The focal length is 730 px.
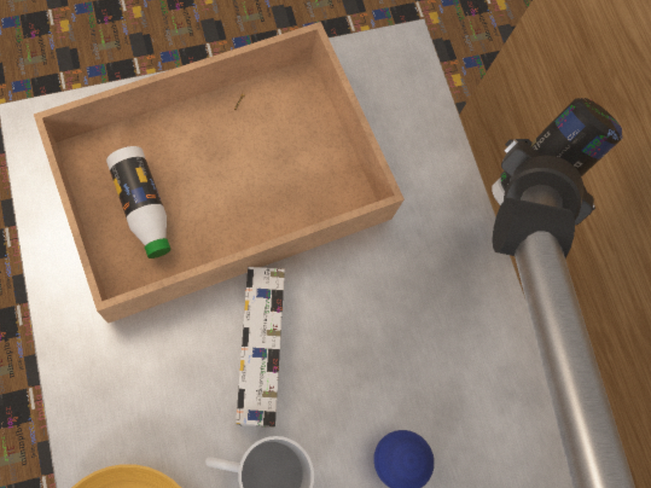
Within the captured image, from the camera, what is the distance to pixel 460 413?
2.923 feet

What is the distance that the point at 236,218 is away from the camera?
3.032 ft

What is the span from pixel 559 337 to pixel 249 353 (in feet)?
1.20

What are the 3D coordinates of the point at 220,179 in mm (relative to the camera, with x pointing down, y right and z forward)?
(-84, -136, 936)

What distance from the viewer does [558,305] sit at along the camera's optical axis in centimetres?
62.5

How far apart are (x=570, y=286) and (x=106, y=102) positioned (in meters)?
0.58

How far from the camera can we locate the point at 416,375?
0.90 m

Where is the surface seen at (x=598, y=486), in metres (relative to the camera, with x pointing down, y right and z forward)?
(0.168, 0.188, 0.532)

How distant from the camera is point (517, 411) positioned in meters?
0.90

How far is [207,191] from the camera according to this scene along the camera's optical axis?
3.050ft

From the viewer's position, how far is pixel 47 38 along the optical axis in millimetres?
1965

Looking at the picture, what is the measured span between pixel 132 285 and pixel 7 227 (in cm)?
108.6

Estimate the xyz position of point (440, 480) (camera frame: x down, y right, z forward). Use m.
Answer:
(0.272, 0.131, 0.866)

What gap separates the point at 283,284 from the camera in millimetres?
871

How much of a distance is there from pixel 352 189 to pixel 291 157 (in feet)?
0.29

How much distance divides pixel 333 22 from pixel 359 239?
130.2cm

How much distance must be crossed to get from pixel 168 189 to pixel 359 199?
0.809ft

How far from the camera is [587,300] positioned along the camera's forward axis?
116.3cm
